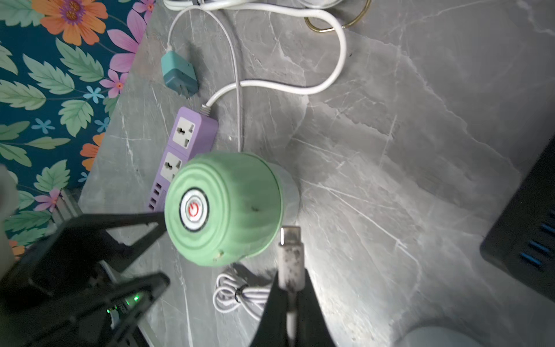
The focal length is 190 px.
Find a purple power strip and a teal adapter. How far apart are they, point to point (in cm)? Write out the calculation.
Purple power strip: pixel (195, 128), depth ≈ 25.9 cm
Teal adapter: pixel (178, 71), depth ≈ 27.4 cm
Difference in the image plane ≈ 8.4 cm
Depth difference = 27.4 − 25.9 = 1.5 cm
Total distance = √(difference in the image plane² + depth difference²) = √(8.4² + 1.5²) = 8.5 cm
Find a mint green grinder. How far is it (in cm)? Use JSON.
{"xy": [226, 207], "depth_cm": 12.9}
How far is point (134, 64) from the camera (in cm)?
38.4
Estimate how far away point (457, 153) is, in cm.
17.1
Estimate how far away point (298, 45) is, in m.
0.24
